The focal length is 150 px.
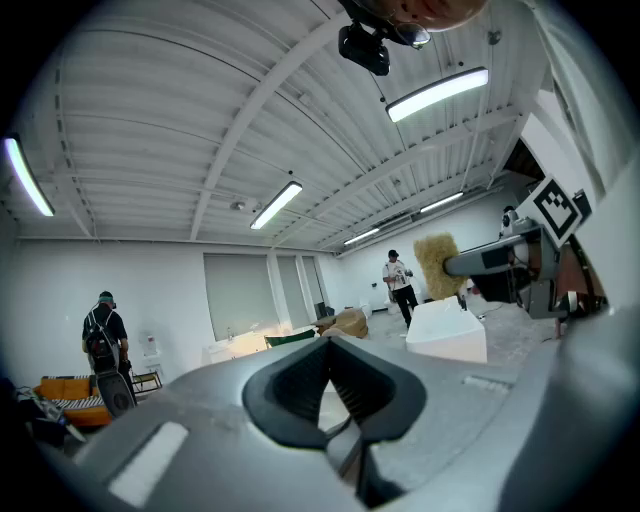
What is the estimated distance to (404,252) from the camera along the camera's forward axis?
425.6 centimetres

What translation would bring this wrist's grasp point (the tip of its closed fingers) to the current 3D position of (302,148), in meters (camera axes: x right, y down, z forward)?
(-0.227, -1.306, 1.355)

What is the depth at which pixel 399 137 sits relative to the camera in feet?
4.84

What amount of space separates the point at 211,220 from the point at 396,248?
15.568ft

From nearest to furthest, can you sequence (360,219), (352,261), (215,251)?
(215,251) → (360,219) → (352,261)

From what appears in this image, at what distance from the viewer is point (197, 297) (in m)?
2.18

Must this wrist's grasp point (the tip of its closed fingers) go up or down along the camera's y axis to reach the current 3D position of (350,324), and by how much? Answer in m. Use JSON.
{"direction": "down", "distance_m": 1.266}

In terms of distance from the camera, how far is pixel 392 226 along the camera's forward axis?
4.13 metres

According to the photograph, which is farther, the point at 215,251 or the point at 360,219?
the point at 360,219

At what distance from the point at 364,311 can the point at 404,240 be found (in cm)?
252.5

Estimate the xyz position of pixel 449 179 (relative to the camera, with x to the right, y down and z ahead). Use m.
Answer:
(2.728, -1.725, 2.438)

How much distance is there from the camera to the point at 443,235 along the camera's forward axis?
6.96 inches

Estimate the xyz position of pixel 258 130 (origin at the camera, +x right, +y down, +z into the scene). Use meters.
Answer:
(-0.601, -1.228, 1.109)

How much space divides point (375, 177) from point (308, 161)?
1.01 metres

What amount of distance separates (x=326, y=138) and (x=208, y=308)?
10.381 ft

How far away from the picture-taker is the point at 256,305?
306.9 centimetres

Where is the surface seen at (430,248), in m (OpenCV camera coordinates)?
(0.146, -0.015, 0.179)

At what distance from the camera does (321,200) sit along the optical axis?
259.7cm

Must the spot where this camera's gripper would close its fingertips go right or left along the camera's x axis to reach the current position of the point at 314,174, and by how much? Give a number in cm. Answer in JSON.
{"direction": "left", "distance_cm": 11.2}

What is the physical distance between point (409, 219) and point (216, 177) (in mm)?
4378

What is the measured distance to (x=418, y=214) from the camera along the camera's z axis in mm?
3861

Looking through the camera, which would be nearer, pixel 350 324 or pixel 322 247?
pixel 350 324

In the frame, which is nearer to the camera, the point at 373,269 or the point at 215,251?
the point at 215,251

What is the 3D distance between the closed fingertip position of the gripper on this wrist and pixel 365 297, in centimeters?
518.2

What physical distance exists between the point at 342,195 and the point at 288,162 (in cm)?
106.4

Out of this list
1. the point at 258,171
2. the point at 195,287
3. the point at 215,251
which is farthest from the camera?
the point at 215,251

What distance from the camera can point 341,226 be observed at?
3754 mm
